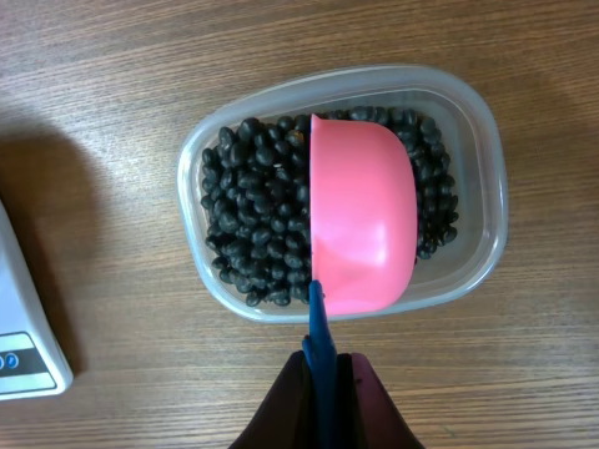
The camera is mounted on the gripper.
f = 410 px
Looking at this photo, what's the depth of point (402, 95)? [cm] 19.4
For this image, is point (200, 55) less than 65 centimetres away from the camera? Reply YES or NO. YES.
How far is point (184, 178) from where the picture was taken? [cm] 21.0
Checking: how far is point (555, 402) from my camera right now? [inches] 10.8
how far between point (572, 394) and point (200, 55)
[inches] 13.6
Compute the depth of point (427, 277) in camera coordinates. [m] 0.209
